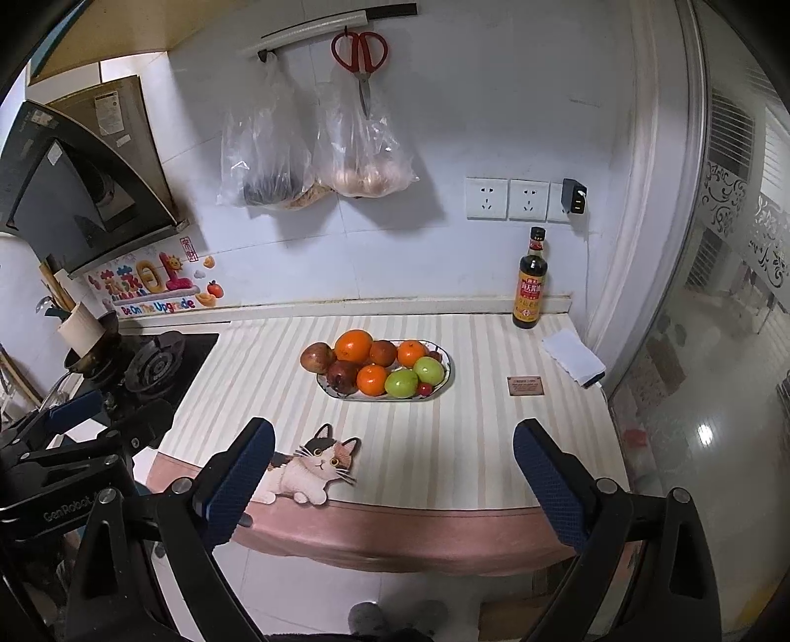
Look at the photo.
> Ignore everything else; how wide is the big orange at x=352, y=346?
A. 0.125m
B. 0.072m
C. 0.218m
B. 0.072m
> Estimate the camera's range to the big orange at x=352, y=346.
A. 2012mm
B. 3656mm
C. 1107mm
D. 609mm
D. 609mm
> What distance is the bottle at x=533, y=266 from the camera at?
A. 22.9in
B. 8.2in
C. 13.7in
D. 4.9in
A. 22.9in
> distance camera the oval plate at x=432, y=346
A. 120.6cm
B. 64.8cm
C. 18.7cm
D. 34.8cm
B. 64.8cm
